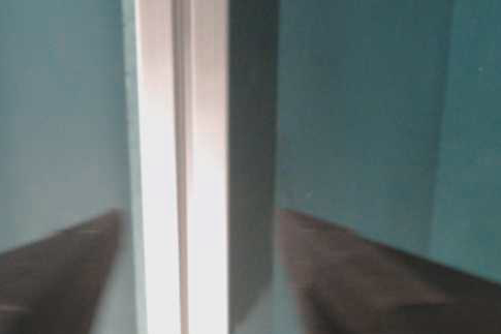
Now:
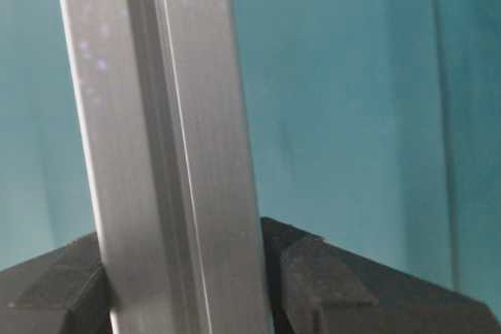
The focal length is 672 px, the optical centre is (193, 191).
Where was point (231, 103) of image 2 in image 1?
moved
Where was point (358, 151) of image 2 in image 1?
[429, 193]
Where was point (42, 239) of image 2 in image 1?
out of view
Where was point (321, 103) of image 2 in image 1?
[375, 93]
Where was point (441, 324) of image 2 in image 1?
on the gripper
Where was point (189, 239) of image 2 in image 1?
moved
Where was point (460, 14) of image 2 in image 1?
out of view
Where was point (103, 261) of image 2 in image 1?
moved
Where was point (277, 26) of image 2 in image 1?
out of view
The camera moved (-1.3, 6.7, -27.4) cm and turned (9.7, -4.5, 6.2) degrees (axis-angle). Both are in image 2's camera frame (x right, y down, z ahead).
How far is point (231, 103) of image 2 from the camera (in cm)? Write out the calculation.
Match in image 1: it moved, so can't triangulate
Depth ≈ 10.9 cm
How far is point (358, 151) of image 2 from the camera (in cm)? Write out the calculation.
Match in image 1: (429, 193)
Lens distortion: small
Without the rotation = (429, 193) rotated by (-9.7, 4.5, -6.2) degrees = (498, 280)
Shift in x = 498 − 358 = 140 px
Pixels from centre = 498 − 193 = 305 px
Depth = (focal length × move right − pixels from centre × move ahead) ÷ shift = (672 × (-1.3) − 305 × (-27.4)) ÷ 140 = (-873.6 − (-8357)) ÷ 140 = 7483.4 ÷ 140 = 53.5 cm
